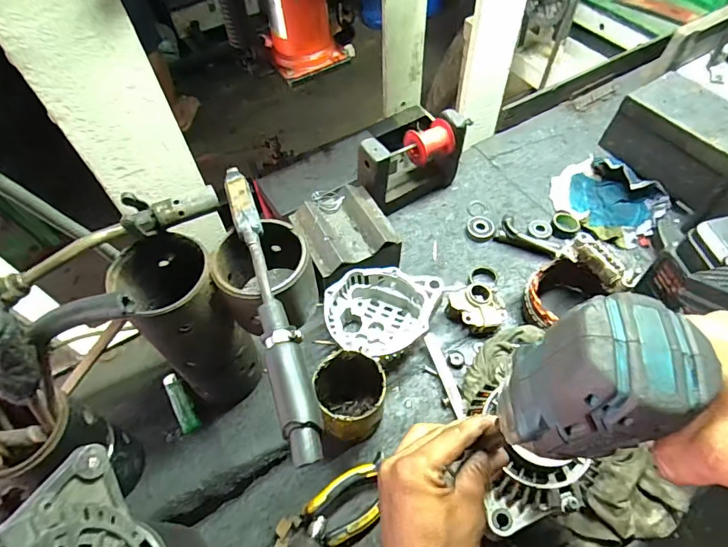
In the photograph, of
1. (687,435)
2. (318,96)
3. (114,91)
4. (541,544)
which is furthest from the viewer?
(318,96)

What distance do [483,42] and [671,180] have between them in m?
0.396

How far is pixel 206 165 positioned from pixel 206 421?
0.858m

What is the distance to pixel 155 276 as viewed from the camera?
1.500 feet

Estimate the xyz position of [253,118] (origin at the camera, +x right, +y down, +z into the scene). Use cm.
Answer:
(-57.7, -80.6, 229.2)

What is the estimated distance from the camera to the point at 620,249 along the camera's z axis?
26.41 inches

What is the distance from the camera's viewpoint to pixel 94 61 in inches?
19.57

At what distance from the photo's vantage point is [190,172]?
664mm

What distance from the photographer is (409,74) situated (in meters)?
1.162

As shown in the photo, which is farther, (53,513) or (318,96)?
(318,96)

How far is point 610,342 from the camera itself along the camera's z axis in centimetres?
18.3

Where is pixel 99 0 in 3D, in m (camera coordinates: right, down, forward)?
(-0.278, -0.286, 0.462)

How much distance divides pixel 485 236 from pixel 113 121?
0.539 m

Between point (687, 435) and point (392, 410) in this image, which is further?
point (392, 410)

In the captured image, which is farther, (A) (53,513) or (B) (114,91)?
(B) (114,91)

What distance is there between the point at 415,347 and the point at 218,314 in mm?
275

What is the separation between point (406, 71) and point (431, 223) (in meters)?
0.628

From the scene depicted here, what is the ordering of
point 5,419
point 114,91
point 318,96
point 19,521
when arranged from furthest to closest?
point 318,96, point 114,91, point 5,419, point 19,521

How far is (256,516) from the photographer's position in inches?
19.38

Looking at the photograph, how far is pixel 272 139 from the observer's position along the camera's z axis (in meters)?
1.261

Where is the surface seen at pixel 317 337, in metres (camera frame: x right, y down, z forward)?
(-0.065, 0.089, 0.613)

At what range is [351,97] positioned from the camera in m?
2.209

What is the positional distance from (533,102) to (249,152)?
2.636 ft
